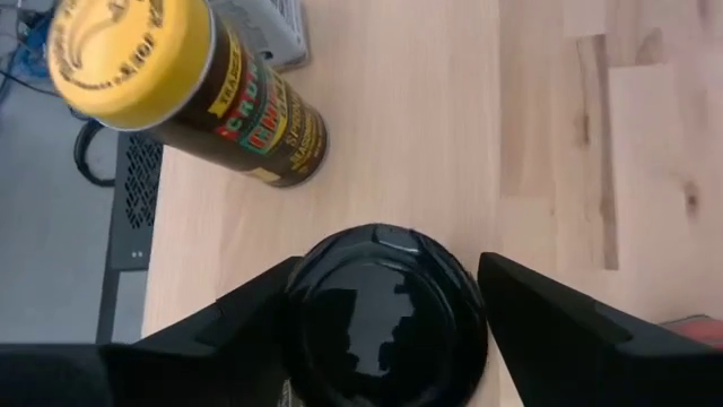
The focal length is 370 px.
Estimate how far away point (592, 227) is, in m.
0.288
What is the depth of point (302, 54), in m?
0.197
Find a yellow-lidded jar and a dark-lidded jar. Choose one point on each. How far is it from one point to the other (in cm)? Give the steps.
Yellow-lidded jar: pixel (185, 92), depth ≈ 10.3 cm
Dark-lidded jar: pixel (384, 317), depth ≈ 7.3 cm
Gap in the image plane ≈ 7.7 cm
Depth gap = 10.3 − 7.3 = 3.0 cm
Straight-line distance = √(gap in the image plane² + depth gap²) = √(7.7² + 3.0²) = 8.3 cm
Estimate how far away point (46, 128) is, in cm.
146.4
